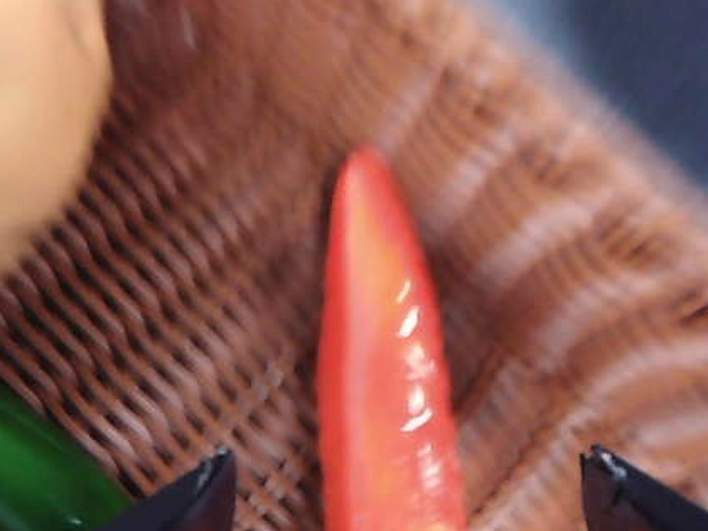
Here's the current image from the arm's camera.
The z-distance from the camera to the point at (x=149, y=4) is 21.7 centimeters.
The photo places the point at (x=595, y=484) at a depth of 10.0 centimeters.
The depth of the point at (x=364, y=196) is 18.7 centimeters.
Measured from the camera, the point at (x=702, y=498) is 19.4 centimeters away.
From the viewpoint of this photo, the point at (x=155, y=157) is 21.1 centimeters away.
